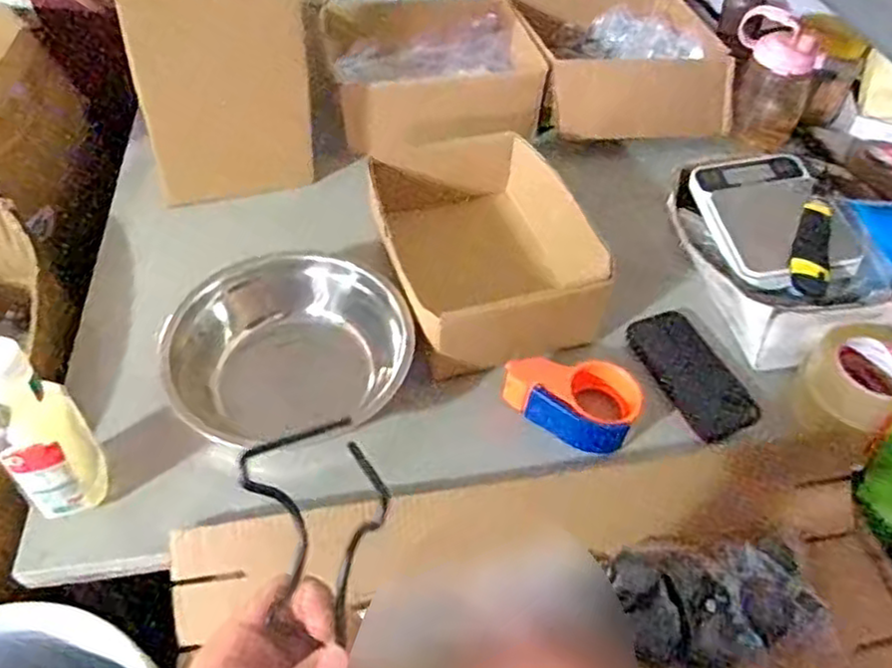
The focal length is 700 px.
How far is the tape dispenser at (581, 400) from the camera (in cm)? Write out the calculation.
Edge pixels: (501, 396), (644, 396)
Actual span ≈ 15.1 cm
Span in the image = 644 - 501 = 143 px
Depth = focal length × actual span / span in the image = 700 × 15.1 / 143 = 73.9 cm
